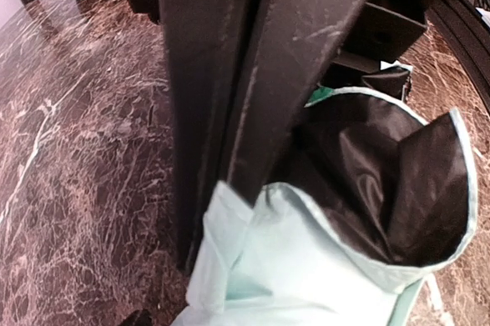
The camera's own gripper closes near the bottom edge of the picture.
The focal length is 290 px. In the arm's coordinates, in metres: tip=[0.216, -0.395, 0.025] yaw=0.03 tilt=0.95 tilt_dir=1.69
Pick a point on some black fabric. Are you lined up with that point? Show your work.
Black fabric: pixel (386, 176)
Spot straight below the gripper: (249, 325)
Gap right in the picture ≈ 0.039 m
Gap up in the picture ≈ 0.031 m
Picture right, in the arm's axes = (cos(yaw), sin(yaw)) = (cos(0.03), sin(0.03)) = (1.000, 0.030)
Picture up, in the arm's axes = (-sin(yaw), cos(yaw)) = (-0.030, 1.000)
Move = gap right × picture right + gap up × picture up = 0.039 × (1.000, 0.030) + 0.031 × (-0.030, 1.000) = (0.038, 0.032) m
Target = tip + move = (0.216, -0.395) + (0.038, 0.032) = (0.254, -0.363) m
Length of the move = √(0.038² + 0.032²) = 0.050 m
Lined up (within 0.02 m)? 0.050 ≥ 0.02, so no
